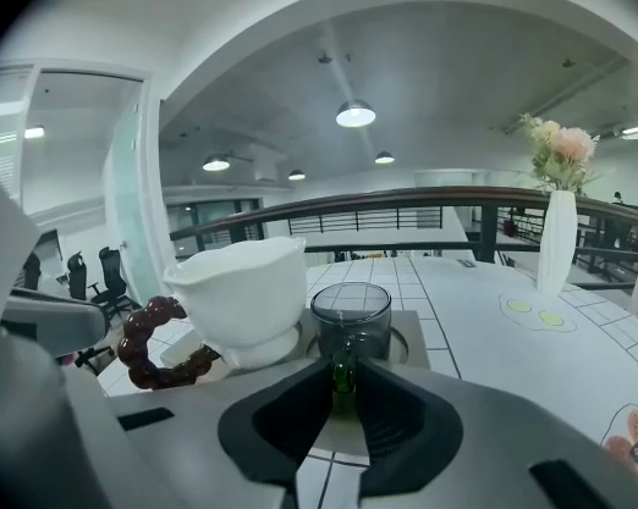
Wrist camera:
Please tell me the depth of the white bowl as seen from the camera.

0.10 metres

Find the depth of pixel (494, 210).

0.51 metres

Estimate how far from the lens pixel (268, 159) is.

4.38 metres

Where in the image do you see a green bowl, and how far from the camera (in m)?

not in view

